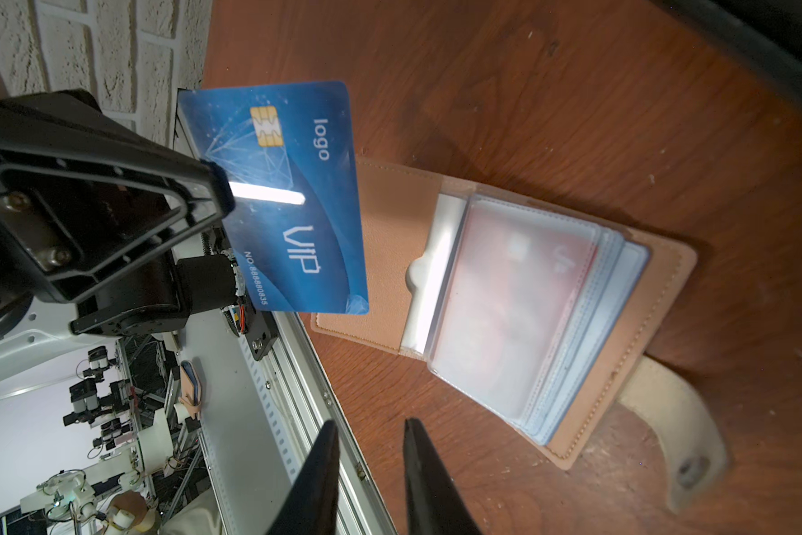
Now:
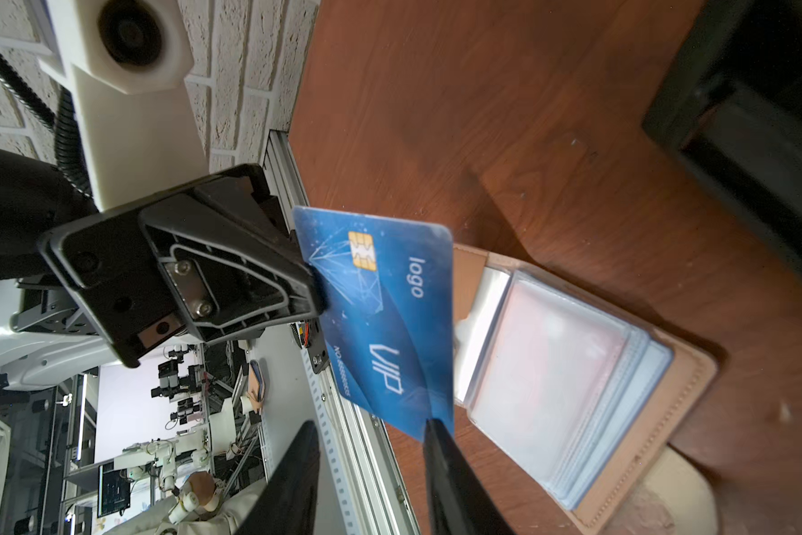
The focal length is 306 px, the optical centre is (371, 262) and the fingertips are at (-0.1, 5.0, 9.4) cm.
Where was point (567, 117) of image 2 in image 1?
[523, 6]
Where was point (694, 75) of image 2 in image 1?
out of view
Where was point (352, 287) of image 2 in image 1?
[259, 172]
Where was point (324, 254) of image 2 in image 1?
[224, 143]
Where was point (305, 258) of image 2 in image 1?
[200, 155]
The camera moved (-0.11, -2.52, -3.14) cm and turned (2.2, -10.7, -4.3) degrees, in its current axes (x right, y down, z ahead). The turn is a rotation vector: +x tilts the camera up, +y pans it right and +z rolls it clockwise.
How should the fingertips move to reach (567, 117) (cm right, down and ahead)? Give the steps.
Match in image 1: (523, 6)
Lens distortion: small
With the camera's turn undone = (523, 6) rotated by (-2.2, 10.7, 4.3) degrees = (617, 10)
Parallax in y = 10 - 117 = -107 px
Pixels from centre = 10 - 262 = -252 px
Depth = (focal length · move down - pixels from centre · move ahead) / parallax = (306 · (-2.52) - (-252) · (-3.14)) / (-107) = (-771.12 - 791.28) / (-107) = -1562.4 / (-107) = 14.6 cm
Right of the camera ≈ 9.4 cm
Down from the camera ≈ -6.5 cm
Offset = (right, down, depth) - fingertips = (9.4, -6.5, 14.6) - (-0.1, 5.0, 9.4) = (9.5, -11.5, 5.2) cm
Between the fingers? no
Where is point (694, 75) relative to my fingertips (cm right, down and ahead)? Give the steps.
Match in image 1: out of view, so can't triangulate
Depth ≈ 8.0 cm
Right of the camera ≈ 8.5 cm
Down from the camera ≈ -4.6 cm
Offset = (right, down, depth) - fingertips = (8.5, -4.6, 8.0) - (-0.1, 5.0, 9.4) = (8.6, -9.6, -1.4) cm
Between the fingers? no
